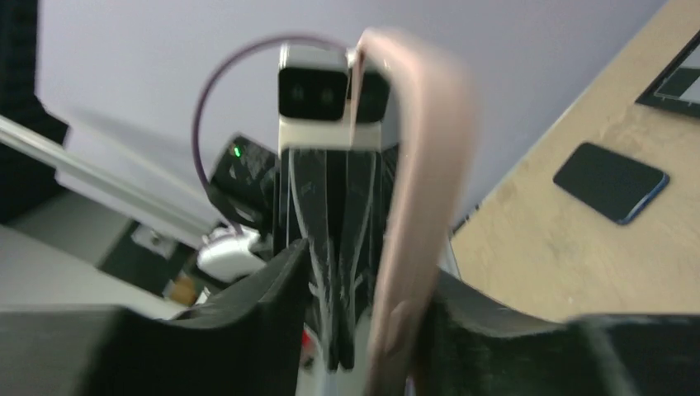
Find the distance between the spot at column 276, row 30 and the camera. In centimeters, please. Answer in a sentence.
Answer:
From the lens, the spot at column 276, row 30 is about 63.8 centimeters away.
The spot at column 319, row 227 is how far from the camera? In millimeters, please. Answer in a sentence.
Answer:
The spot at column 319, row 227 sits 192 millimeters from the camera.
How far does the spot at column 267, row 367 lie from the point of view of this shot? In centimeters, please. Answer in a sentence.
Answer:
Along the camera's viewing axis, the spot at column 267, row 367 is 7.6 centimeters out.
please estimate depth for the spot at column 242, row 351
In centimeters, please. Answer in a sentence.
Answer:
The range from the camera to the spot at column 242, row 351 is 6.1 centimeters.
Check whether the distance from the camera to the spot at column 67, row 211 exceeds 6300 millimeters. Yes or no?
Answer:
no
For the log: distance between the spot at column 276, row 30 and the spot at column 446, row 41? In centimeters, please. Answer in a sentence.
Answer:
In the real scene, the spot at column 276, row 30 and the spot at column 446, row 41 are separated by 29.8 centimeters, point to point.
